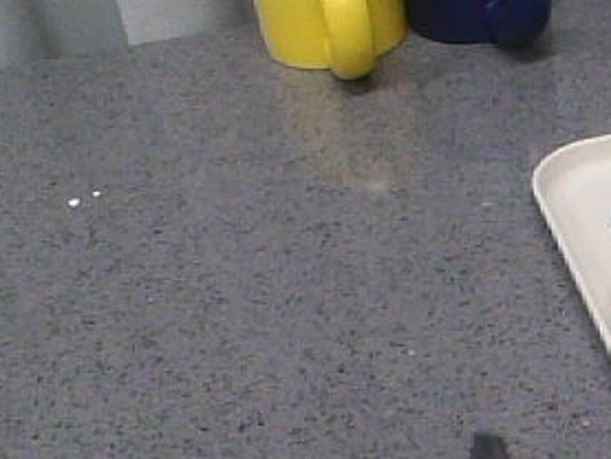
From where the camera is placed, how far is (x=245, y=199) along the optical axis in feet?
1.764

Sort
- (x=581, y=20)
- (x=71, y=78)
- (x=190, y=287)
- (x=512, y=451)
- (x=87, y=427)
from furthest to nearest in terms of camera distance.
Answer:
(x=71, y=78) > (x=581, y=20) > (x=190, y=287) > (x=87, y=427) > (x=512, y=451)

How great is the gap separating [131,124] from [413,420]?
11.89 inches

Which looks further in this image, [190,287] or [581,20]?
[581,20]

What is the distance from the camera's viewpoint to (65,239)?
0.538 m

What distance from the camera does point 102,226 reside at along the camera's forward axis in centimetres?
54.1

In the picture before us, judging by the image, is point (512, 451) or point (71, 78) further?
point (71, 78)

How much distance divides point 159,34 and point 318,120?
17.3 cm

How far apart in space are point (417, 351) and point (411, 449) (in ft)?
0.170

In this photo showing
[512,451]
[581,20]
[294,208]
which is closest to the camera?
[512,451]

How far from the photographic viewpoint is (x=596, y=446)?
358 millimetres

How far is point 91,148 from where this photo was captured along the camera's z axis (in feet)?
2.004

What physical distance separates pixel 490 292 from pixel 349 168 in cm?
12.9

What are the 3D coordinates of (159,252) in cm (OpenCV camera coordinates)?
(-6.6, 1.1, 51.3)

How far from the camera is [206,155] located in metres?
0.581

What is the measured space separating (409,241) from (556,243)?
0.066 m

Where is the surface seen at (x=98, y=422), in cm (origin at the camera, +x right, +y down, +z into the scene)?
(-7.7, 7.3, 42.3)

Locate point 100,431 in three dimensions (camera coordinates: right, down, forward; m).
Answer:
(-0.076, 0.076, 0.419)

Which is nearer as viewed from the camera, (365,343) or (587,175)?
(365,343)

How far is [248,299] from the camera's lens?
1.539 feet

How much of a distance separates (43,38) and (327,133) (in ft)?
0.830

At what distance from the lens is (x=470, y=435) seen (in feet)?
1.231

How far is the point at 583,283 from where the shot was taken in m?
0.414
